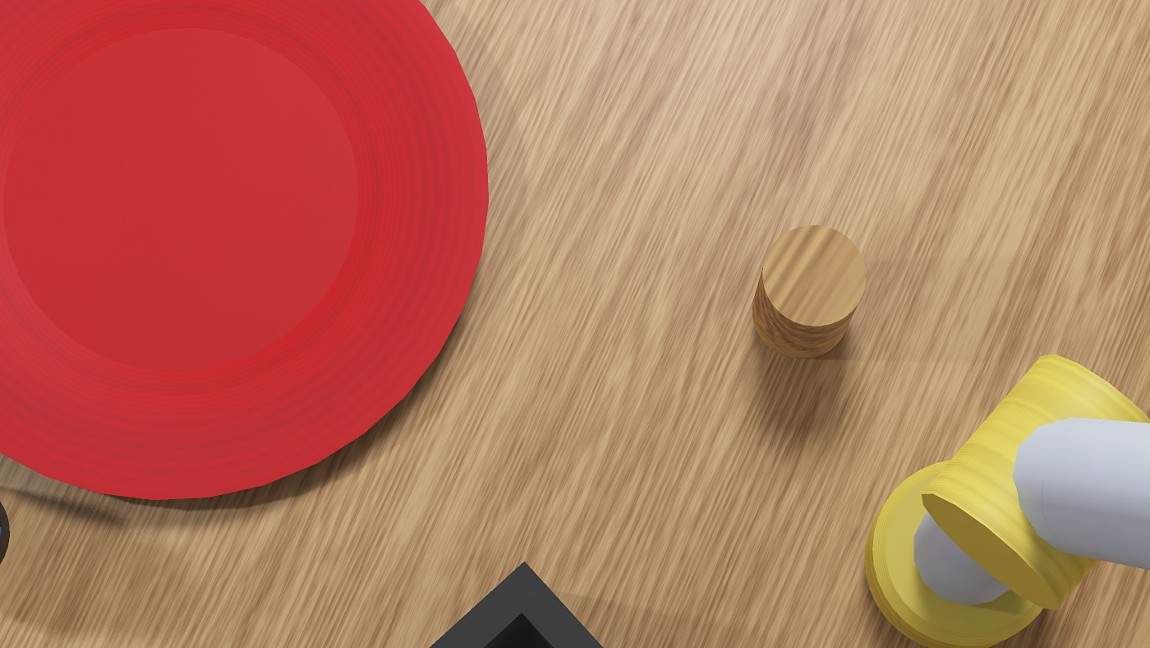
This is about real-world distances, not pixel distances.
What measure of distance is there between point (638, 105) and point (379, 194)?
0.107 m

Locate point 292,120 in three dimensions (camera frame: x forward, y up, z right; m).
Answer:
(0.988, 0.079, -0.110)

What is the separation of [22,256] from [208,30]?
0.375 ft

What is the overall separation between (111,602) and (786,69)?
0.332 m

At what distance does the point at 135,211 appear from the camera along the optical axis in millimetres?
981

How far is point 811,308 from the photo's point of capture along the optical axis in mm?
915

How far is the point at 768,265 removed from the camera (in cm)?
91.8

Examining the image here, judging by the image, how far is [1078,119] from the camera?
99.1 cm

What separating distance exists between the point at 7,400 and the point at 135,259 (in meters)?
0.073

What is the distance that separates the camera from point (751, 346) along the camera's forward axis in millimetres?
972

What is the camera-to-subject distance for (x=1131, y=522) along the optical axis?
2.170 feet

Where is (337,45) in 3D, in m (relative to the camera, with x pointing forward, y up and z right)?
(0.989, 0.109, -0.093)

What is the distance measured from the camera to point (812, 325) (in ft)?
2.997

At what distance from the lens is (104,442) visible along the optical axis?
0.953m
